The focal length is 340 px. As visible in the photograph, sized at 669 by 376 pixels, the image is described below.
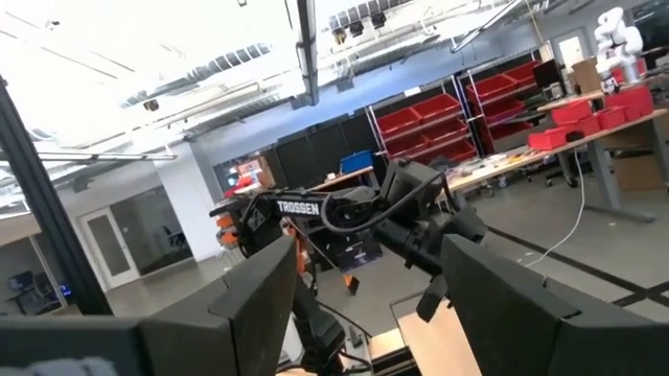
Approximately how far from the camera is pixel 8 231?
4.28 m

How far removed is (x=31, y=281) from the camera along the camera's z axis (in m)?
4.30

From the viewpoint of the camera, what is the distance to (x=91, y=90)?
144.46 inches

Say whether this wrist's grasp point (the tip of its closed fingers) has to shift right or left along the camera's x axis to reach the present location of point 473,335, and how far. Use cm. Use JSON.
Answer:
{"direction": "right", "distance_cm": 2.5}

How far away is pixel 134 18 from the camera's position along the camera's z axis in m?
3.06

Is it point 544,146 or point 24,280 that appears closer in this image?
point 544,146

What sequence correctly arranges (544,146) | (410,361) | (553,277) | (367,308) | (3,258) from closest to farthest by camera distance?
(410,361), (553,277), (544,146), (367,308), (3,258)

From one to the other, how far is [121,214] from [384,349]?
5.39 meters

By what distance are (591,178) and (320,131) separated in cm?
316.4

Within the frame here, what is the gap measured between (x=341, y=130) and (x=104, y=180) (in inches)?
141.78

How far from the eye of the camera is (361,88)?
503.1 centimetres

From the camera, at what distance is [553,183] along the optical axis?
4.04 metres

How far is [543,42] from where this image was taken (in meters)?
4.62

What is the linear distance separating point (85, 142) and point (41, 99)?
36.62 inches

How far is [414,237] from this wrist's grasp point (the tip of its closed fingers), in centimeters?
37.4

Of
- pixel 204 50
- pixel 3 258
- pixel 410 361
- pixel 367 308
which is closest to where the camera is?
pixel 410 361

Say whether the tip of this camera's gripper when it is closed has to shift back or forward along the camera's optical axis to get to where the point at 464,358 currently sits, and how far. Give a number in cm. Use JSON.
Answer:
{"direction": "forward", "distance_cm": 34.5}

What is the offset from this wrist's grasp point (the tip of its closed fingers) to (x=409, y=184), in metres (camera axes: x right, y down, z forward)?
(0.087, -0.026, 0.340)

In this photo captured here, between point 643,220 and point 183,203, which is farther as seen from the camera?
point 183,203

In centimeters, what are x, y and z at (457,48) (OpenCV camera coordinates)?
(177.1, -206.5, 490.0)

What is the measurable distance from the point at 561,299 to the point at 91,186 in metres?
6.09

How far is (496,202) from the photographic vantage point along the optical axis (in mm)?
4164

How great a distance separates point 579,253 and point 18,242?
613.5 cm

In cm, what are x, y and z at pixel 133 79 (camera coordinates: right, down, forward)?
(-230.0, -125.1, 379.9)

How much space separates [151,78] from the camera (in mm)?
3831

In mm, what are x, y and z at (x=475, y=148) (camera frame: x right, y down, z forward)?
(1787, -529, 4325)

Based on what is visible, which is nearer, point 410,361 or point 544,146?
point 410,361
